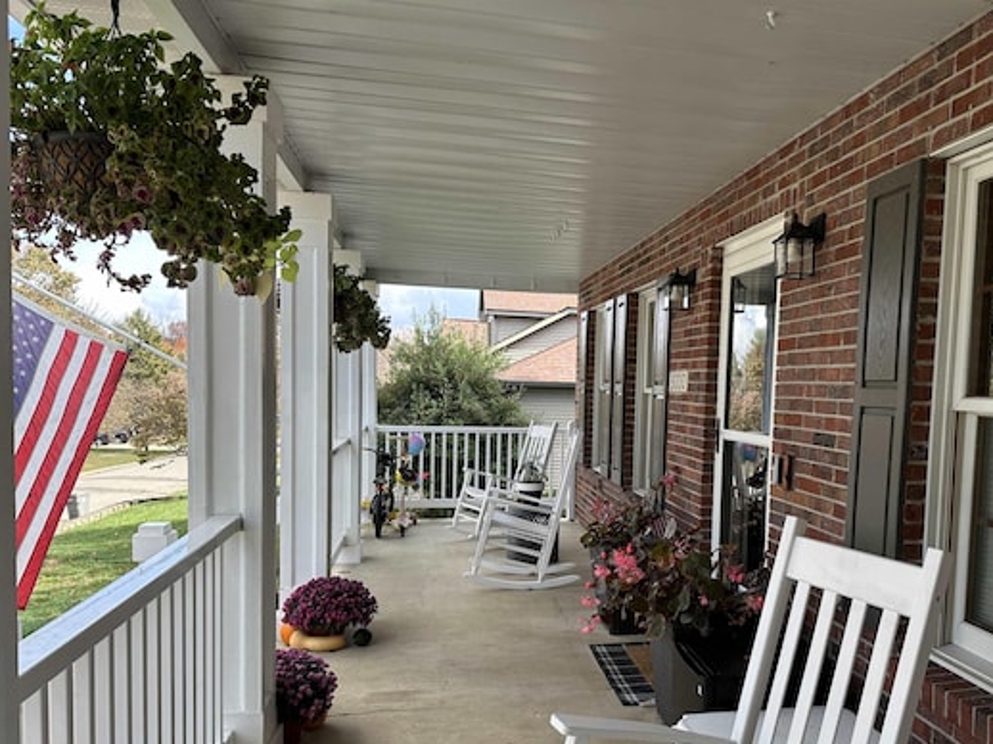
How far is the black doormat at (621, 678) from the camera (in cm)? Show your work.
Opposite edges: (602, 642), (644, 706)
Physical size ~ 35.0 cm
Size in the image = sqrt((644 - 602)**2 + (706 - 642)**2) = 77 px
Focal length ~ 850 px
Distance = focal length * physical size / size in the image = 850 * 35.0 / 77 = 386.4 cm
